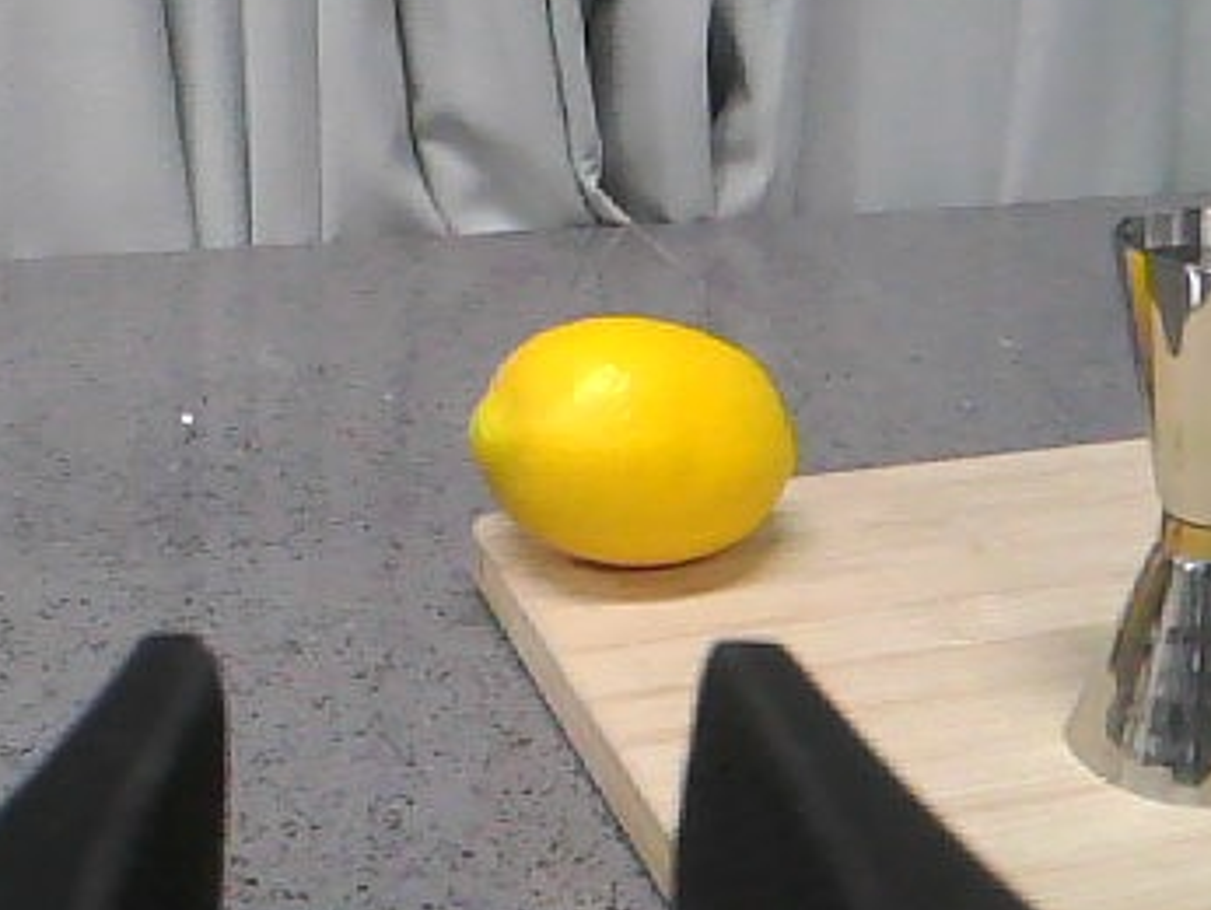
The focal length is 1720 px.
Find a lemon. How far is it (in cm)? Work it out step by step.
Location: (628, 439)
Edge pixels: (470, 441), (792, 441)
Apparent size = 792 - 470 = 322 px
Actual size: about 8.2 cm
Distance from the camera = focal length * actual size / apparent size = 1720 * 8.2 / 322 = 43.8 cm
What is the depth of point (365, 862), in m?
0.364
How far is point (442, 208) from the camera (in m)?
0.814
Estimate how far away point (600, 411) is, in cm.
41.8
